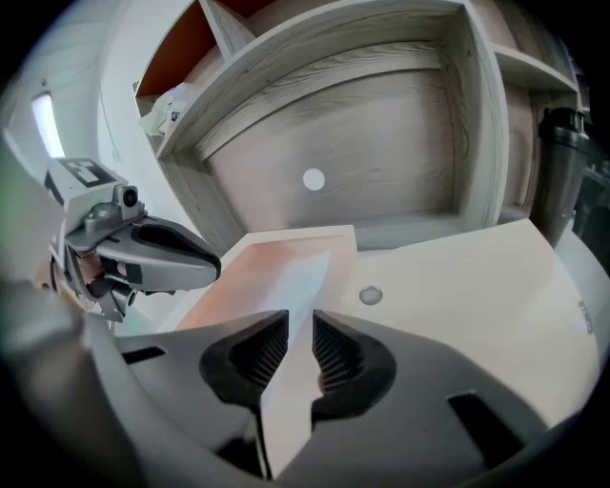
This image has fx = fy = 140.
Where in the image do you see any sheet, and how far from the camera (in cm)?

(x=311, y=280), 22.1cm

